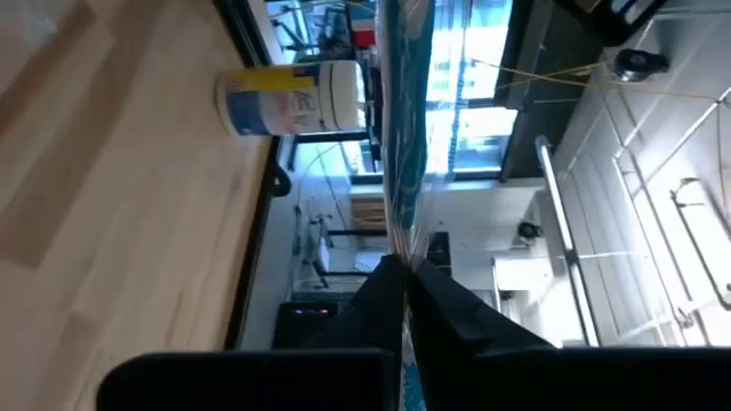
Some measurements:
From where this photo was taken, how far away is the point at x=491, y=63, in meters?
The point at x=491, y=63 lies at roughly 3.91 meters from the camera.
From where this photo was taken, how far away is the point at x=169, y=150, in meters?
The point at x=169, y=150 lies at roughly 0.45 meters from the camera.
From where this photo was taken, how far away is the point at x=561, y=112, in meters?
The point at x=561, y=112 lies at roughly 4.36 meters from the camera.
